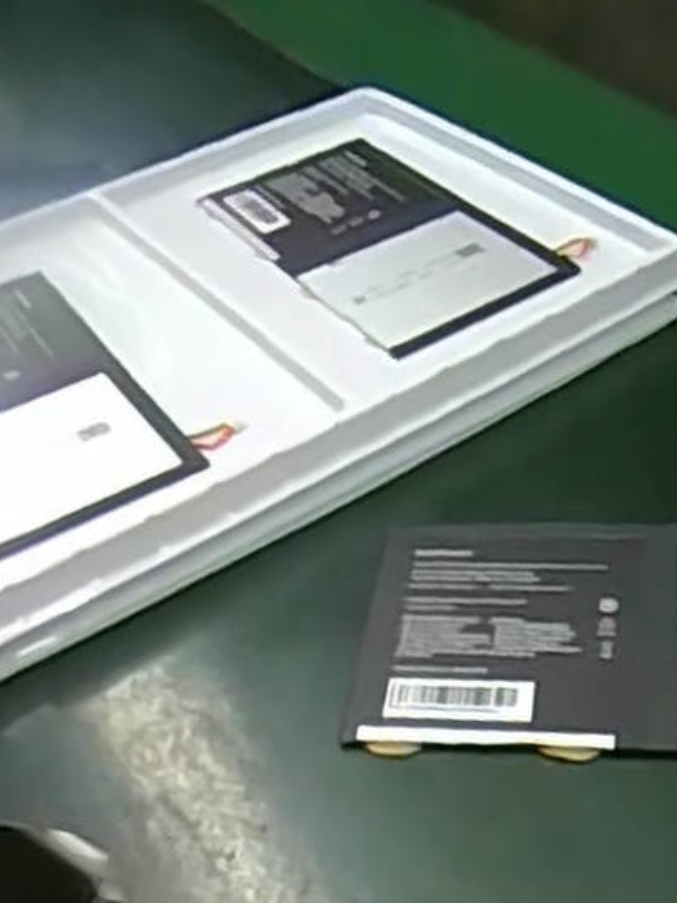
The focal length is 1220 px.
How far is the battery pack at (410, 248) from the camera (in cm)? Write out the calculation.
Opposite edges: (199, 199), (576, 273)
Actual span ≈ 16.9 cm
Span in pixels = sqrt((576 - 199)^2 + (273 - 199)^2) = 384 px
Distance from the camera = focal length * actual span / span in pixels = 1220 * 16.9 / 384 = 53.7 cm
